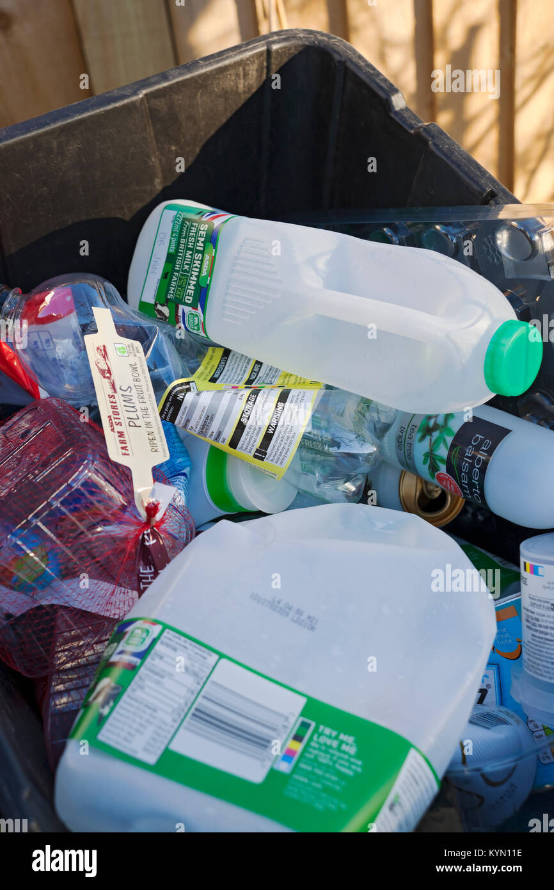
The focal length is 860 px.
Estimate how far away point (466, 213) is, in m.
0.544
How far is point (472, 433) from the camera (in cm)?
50.4
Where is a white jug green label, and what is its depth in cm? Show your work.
Position in the image: (250, 736)
Opposite edges: (98, 677), (426, 805)
Apparent span = √((426 - 98)² + (805 - 677)²) = 352 px
Real span ≈ 14.1 cm
Depth = focal length · real span / apparent span = 860 · 14.1 / 352 = 34.4 cm
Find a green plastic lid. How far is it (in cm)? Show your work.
Position in the image: (513, 358)
Opposite edges: (501, 394), (524, 321)
Apparent span = √((524 - 501)² + (394 - 321)²) = 77 px
Real span ≈ 3.9 cm
Depth = focal length · real span / apparent span = 860 · 3.9 / 77 = 43.6 cm
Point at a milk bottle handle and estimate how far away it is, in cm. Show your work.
Position in the image: (379, 315)
Opposite edges: (302, 297), (453, 331)
Apparent span = √((453 - 302)² + (331 - 297)²) = 155 px
Real span ≈ 8.6 cm
Depth = focal length · real span / apparent span = 860 · 8.6 / 155 = 47.7 cm
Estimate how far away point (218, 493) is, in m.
0.498
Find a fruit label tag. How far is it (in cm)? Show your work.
Position in the image: (125, 404)
Opposite edges: (102, 310), (157, 518)
Apparent span = √((157 - 102)² + (518 - 310)²) = 215 px
Real span ≈ 11.2 cm
Depth = focal length · real span / apparent span = 860 · 11.2 / 215 = 44.8 cm
